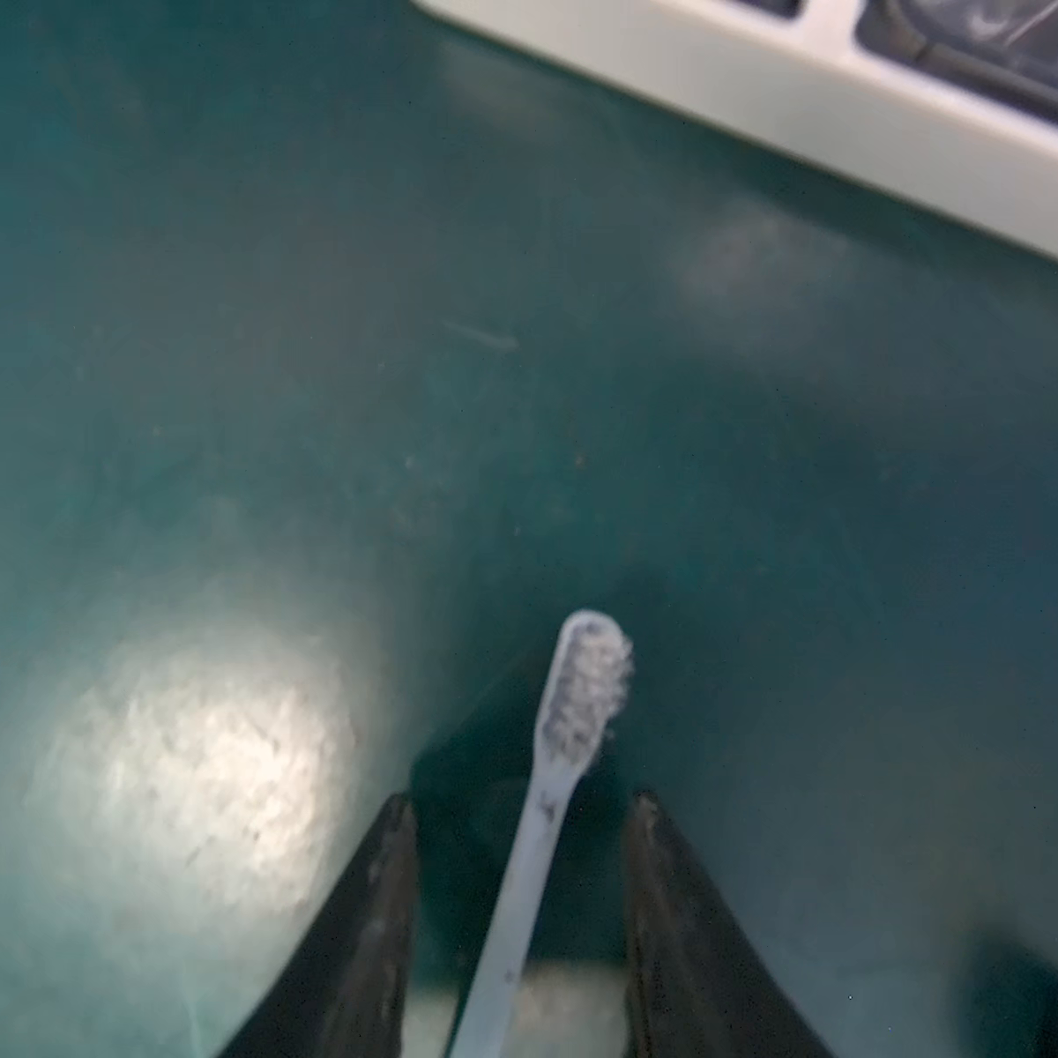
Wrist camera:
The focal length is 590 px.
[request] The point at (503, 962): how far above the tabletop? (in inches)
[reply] 0.0
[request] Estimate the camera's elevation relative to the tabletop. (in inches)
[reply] 3.9
